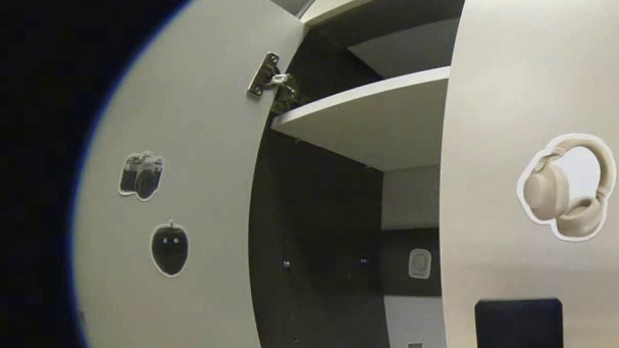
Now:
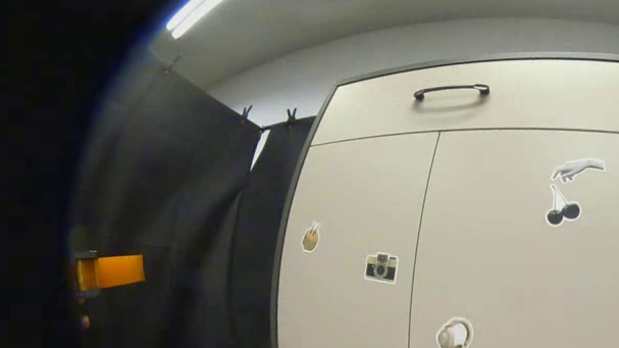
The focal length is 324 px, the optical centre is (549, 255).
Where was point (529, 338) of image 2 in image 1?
out of view
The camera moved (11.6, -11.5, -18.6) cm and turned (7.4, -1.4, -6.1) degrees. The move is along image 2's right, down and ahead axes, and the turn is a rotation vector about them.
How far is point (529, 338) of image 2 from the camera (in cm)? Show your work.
In image 1: out of view, so can't triangulate
Depth ~ 32.6 cm
